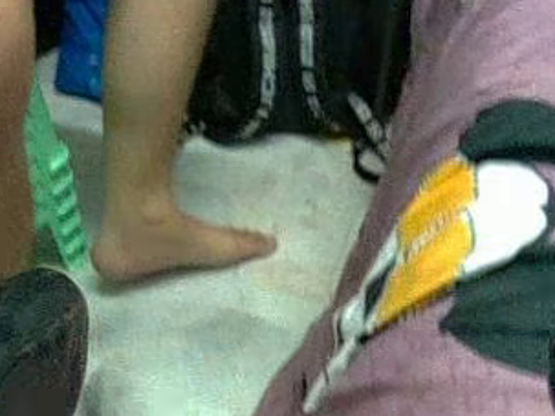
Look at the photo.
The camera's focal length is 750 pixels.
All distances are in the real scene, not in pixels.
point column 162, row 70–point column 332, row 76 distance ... 448 millimeters.
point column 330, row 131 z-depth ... 1247 millimeters.
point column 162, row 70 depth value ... 810 millimeters.
